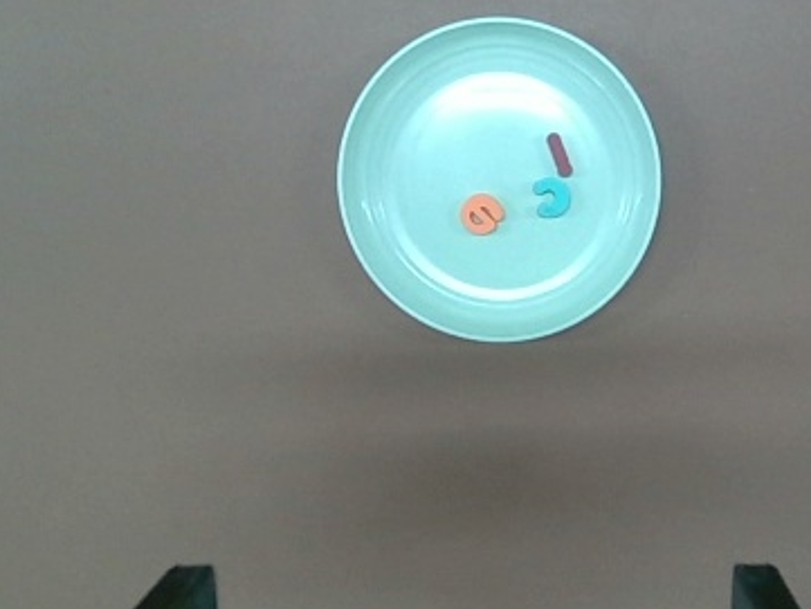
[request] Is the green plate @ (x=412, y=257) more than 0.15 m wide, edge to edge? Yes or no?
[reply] yes
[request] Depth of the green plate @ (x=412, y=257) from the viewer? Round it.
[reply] 0.55 m
